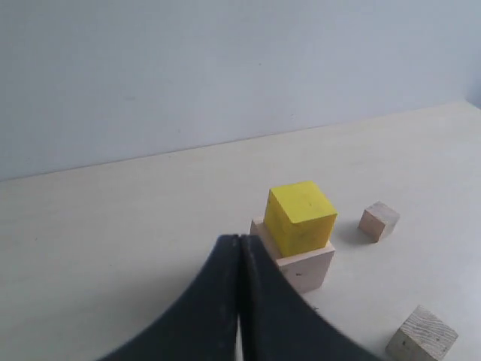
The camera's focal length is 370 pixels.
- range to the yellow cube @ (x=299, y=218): 16.2 inches
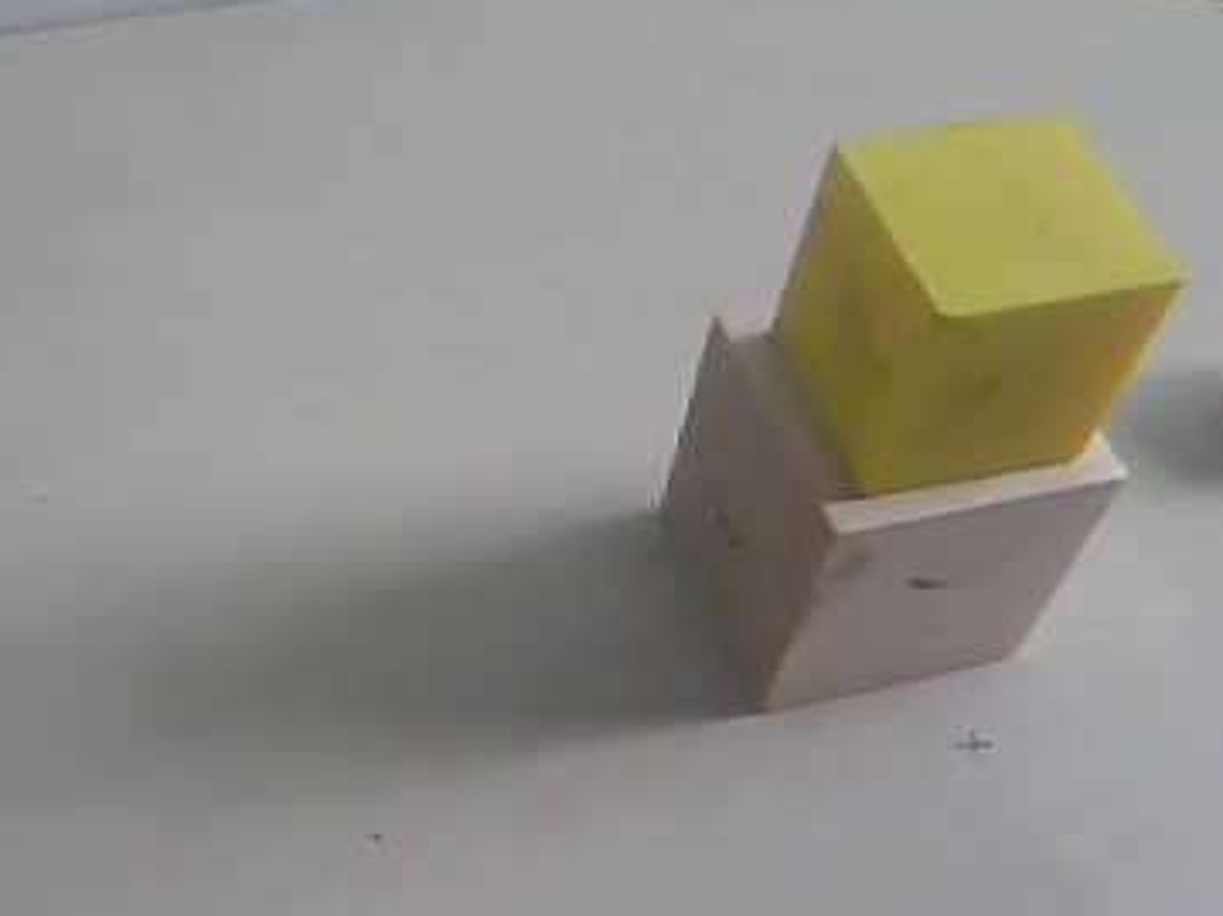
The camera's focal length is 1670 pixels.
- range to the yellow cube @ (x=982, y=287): 14.5 inches
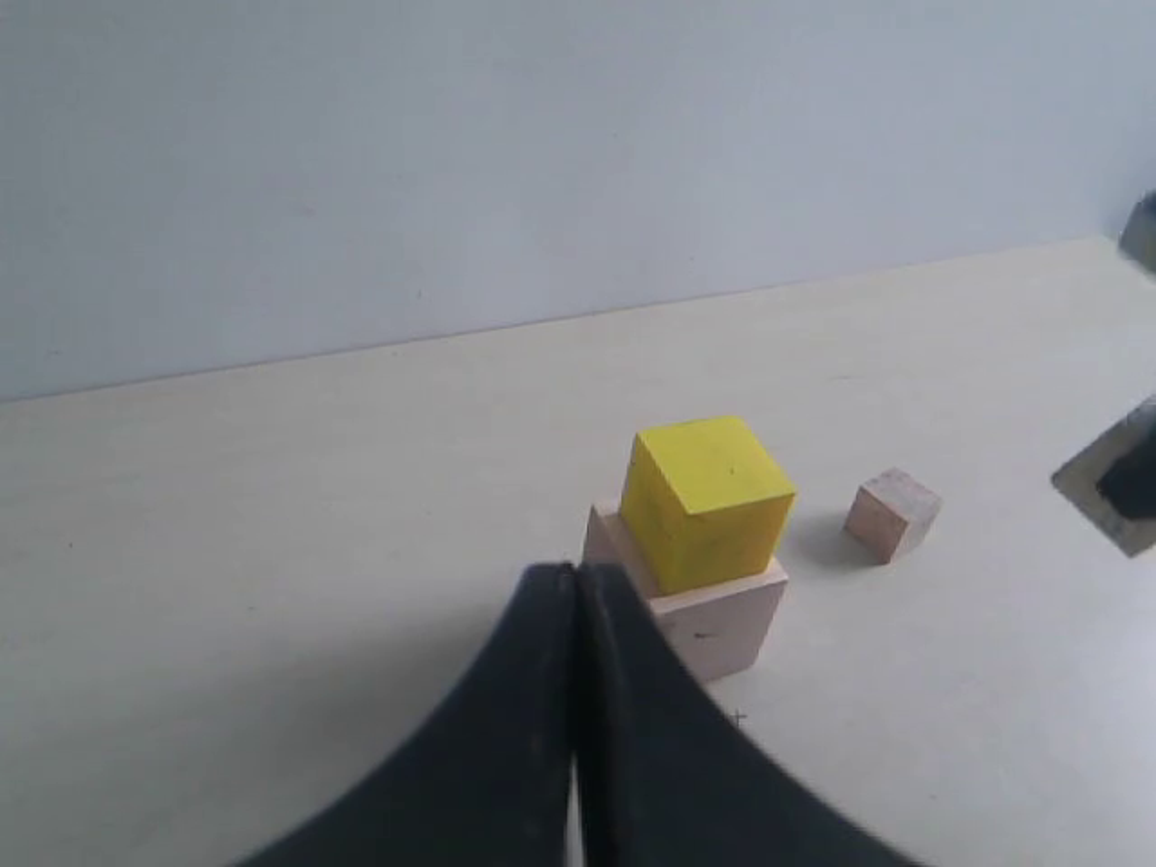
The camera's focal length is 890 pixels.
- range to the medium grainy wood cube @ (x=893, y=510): 22.5 inches
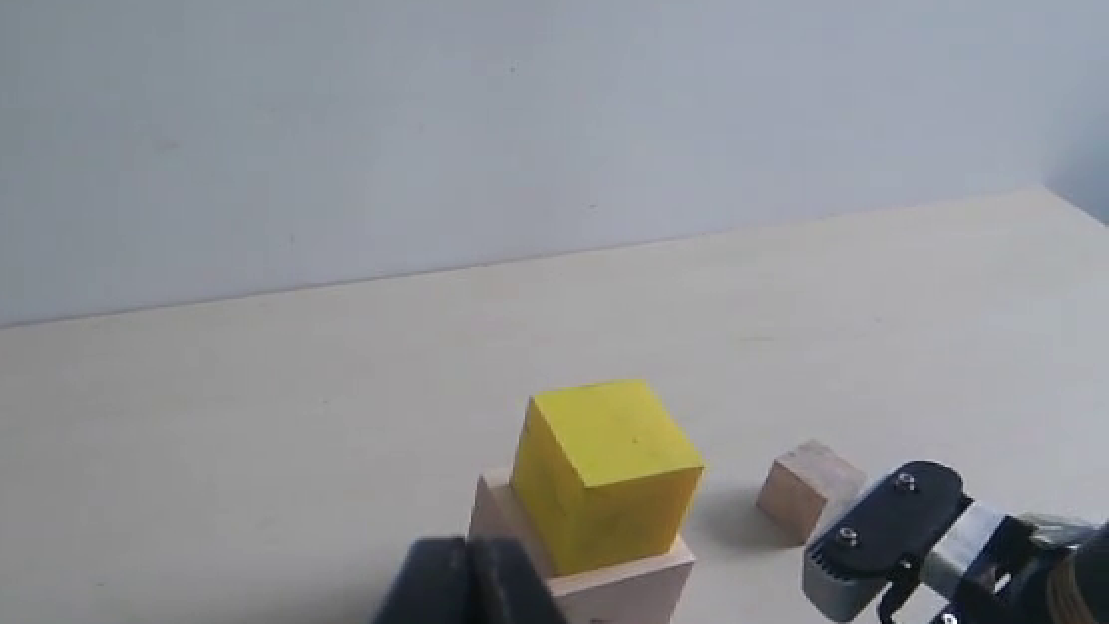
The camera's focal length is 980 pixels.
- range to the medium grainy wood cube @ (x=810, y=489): 22.6 inches
